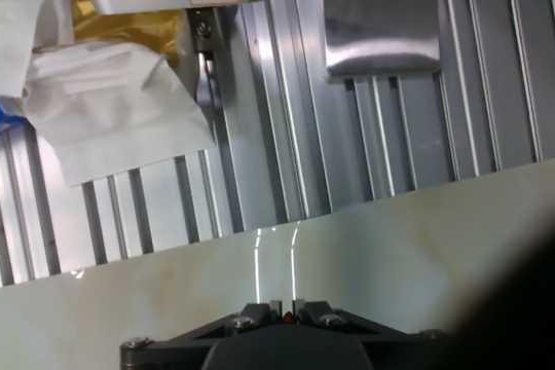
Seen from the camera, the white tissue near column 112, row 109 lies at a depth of 36.8 centimetres.
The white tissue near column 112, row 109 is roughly 12.2 centimetres across.
